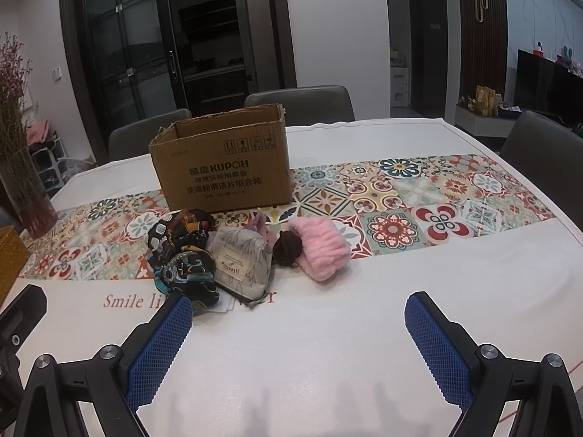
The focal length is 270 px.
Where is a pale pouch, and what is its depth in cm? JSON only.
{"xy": [241, 261], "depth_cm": 33.5}
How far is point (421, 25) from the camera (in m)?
2.72
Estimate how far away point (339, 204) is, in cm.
46.8
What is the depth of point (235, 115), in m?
0.52
